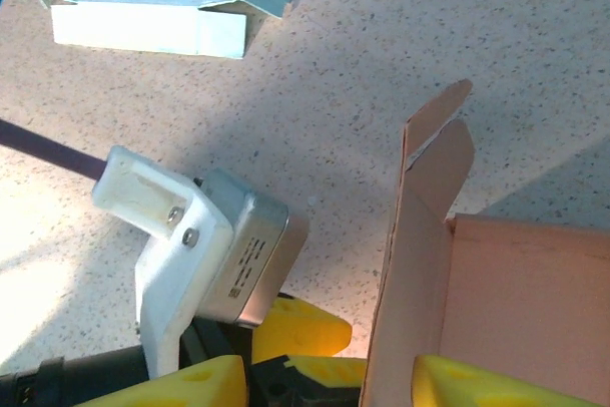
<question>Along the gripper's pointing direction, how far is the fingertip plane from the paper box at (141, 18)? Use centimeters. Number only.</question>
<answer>33.8</answer>
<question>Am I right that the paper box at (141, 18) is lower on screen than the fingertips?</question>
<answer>no</answer>
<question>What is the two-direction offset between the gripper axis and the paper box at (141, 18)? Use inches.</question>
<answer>left: 6.7, up: 3.5</answer>
